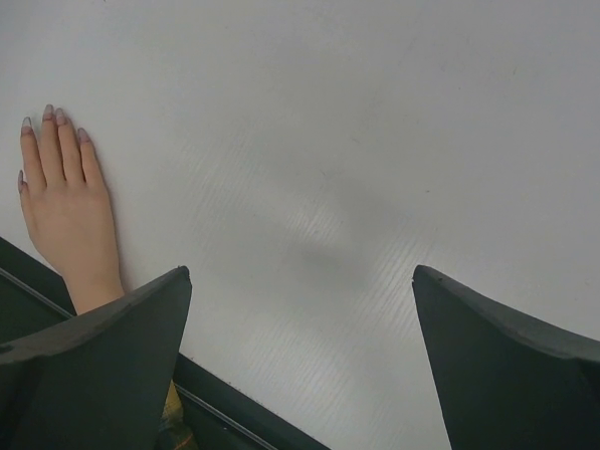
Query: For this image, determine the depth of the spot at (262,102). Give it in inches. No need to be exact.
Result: 15 in or so.
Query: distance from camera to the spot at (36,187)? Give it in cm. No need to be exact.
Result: Roughly 38 cm from the viewpoint.
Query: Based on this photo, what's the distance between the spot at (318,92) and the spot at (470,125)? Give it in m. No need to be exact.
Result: ~0.15 m
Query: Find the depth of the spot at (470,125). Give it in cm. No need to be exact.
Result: Close to 36 cm.
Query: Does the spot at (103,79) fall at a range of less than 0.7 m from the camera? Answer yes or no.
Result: Yes
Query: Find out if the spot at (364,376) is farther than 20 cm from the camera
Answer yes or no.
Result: Yes
